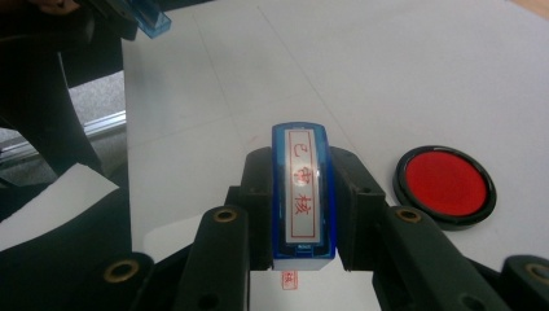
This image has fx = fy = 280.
the surface at (298, 158) range from camera (centimeters) = 9.4
the small red imprint near (289, 279) depth from viewpoint (centimeters) = 19.1
the blue stamp near (302, 195) distance from the small red imprint near (289, 279) (centimeters) = 12.5
the blue stamp near (302, 195) vs the surface at (104, 139) nearer = blue stamp near (302, 195)
